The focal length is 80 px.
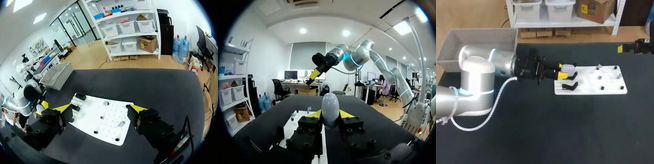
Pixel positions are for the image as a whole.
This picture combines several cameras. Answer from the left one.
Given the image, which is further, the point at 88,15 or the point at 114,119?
the point at 88,15

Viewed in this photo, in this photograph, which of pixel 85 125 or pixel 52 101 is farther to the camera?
pixel 52 101

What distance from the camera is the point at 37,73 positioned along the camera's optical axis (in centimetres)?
127.3

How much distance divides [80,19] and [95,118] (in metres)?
3.90

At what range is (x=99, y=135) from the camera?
221 mm

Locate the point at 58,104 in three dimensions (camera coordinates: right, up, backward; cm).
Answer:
(-30.4, -14.0, -38.6)

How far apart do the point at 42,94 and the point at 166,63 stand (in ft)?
5.99

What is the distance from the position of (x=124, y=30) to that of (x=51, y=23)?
15.454ft

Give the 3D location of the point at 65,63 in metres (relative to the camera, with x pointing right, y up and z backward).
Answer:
(-0.373, 0.156, -0.572)

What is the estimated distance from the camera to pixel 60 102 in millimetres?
390

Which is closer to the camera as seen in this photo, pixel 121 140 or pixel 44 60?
pixel 121 140

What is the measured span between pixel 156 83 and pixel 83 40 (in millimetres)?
4228

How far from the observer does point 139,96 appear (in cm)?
27.7

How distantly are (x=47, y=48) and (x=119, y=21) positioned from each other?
4.44 m

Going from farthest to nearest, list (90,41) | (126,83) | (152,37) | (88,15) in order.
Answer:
(90,41) > (88,15) > (152,37) > (126,83)

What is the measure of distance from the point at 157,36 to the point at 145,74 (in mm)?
1400

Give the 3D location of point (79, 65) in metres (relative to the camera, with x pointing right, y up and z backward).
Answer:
(-0.920, 0.518, -2.255)

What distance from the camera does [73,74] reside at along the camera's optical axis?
1.752 feet

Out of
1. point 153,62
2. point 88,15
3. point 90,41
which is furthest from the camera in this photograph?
point 90,41

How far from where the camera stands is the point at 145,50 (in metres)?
1.39

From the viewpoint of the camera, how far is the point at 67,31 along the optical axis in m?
3.18

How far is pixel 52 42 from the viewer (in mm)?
3327

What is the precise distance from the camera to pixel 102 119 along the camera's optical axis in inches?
10.20
